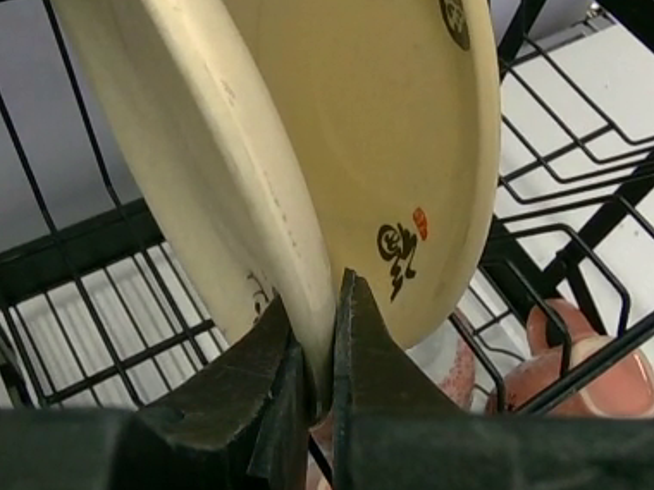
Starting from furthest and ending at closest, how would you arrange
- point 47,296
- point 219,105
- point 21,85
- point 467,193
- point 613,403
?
1. point 47,296
2. point 21,85
3. point 613,403
4. point 467,193
5. point 219,105

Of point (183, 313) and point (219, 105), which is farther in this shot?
point (183, 313)

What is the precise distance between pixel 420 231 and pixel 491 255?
29.4 cm

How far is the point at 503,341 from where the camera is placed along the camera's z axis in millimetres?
427

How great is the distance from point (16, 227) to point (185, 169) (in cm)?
30.0

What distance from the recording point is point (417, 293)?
0.528 feet

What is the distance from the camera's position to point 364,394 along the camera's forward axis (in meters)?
0.084

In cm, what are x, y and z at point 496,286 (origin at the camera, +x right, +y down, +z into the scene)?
(11.1, 2.7, 44.1)

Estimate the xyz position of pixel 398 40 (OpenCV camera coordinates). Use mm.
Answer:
(16, -46, 150)

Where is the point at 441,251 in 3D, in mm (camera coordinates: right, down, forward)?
(26, 1, 151)

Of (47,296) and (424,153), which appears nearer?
(424,153)

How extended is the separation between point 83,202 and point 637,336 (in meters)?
0.385

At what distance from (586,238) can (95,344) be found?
280 millimetres

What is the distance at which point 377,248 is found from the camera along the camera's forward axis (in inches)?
6.97

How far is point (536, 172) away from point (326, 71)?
0.389 metres

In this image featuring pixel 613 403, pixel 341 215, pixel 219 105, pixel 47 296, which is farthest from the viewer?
pixel 47 296

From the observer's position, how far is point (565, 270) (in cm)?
36.7

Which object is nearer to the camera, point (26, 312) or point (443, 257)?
point (443, 257)

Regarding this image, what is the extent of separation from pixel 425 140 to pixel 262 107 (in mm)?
57

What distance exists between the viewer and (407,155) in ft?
0.521

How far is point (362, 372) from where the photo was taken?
9.2cm

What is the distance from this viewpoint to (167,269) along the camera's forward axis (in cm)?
42.7

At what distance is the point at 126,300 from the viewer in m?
0.415
